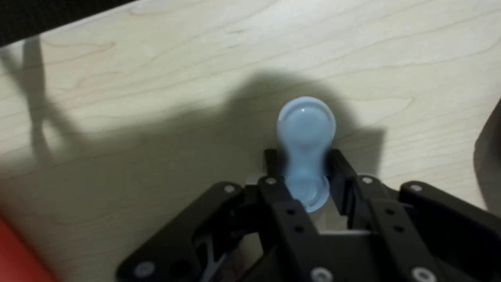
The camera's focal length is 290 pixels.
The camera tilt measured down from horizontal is 71 degrees.
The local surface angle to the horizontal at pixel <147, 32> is 0 degrees.
